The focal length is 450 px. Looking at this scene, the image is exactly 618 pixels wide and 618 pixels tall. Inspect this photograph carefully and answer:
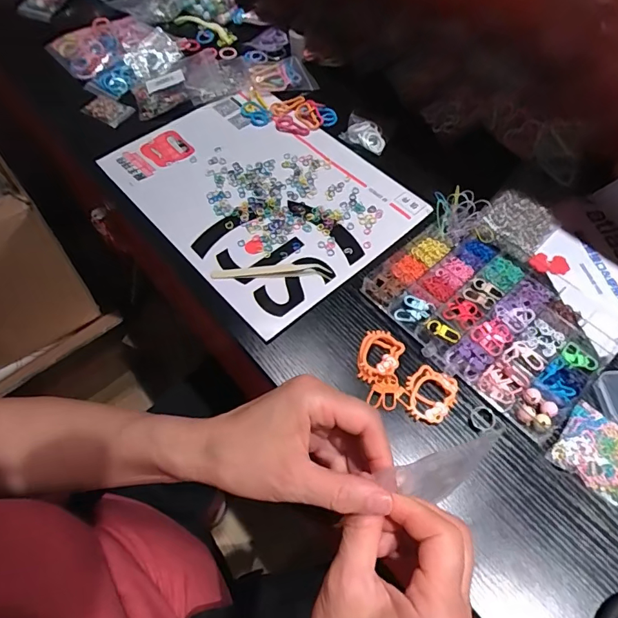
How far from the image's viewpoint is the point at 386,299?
0.439 m

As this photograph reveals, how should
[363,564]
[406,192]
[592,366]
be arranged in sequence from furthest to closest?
[406,192] → [592,366] → [363,564]

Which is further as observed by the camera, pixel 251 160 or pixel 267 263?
pixel 251 160

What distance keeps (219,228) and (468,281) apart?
0.881ft

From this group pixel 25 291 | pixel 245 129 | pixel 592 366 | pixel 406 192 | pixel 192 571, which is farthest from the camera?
pixel 25 291

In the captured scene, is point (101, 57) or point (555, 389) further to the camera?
point (101, 57)

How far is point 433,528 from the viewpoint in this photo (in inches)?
9.97

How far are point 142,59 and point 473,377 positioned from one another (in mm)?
600

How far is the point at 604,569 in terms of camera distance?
0.332m

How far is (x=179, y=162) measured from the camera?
0.555 m

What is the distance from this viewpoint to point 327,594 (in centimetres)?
25.1

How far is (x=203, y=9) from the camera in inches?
27.33

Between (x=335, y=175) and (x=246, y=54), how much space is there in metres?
0.279

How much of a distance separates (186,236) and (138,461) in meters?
0.252

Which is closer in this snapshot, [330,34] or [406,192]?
[406,192]

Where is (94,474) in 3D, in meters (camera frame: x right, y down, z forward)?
(-0.157, 0.121, 0.331)

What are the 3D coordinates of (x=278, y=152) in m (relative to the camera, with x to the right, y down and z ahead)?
(-0.037, -0.191, 0.555)

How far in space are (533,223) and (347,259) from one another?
0.201 meters

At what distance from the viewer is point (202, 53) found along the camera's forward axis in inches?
25.33

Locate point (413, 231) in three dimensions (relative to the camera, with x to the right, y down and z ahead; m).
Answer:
(0.112, -0.083, 0.486)

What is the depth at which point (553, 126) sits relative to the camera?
51.1 cm

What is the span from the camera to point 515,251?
0.464m

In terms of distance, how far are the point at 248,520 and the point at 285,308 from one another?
76.5 centimetres
